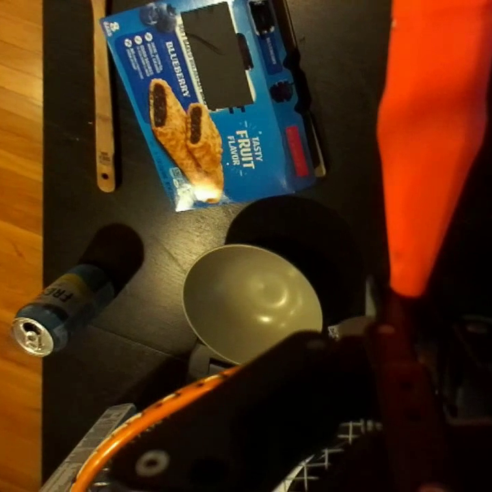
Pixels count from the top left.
Check whether the width of the can is under 200 mm. True or false? -> True
Report the depth value at the bowl. Measure in mm. -> 611
What is the depth value of the blue snack box? Measure in mm. -> 479
